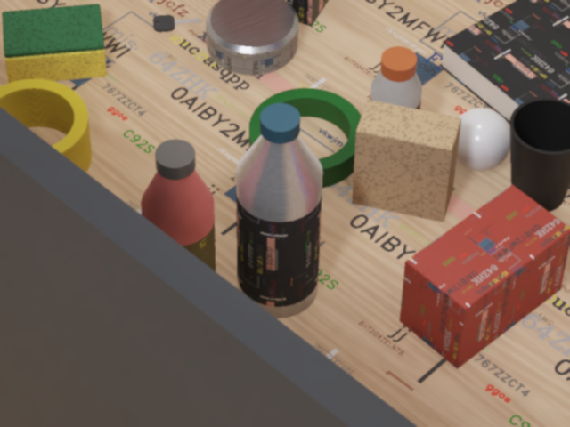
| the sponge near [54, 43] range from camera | 1.6 metres |
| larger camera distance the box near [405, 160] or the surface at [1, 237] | The box near [405, 160] |
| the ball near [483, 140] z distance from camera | 1.6 metres |
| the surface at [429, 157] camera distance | 1.5 metres |
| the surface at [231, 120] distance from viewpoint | 1.6 metres |
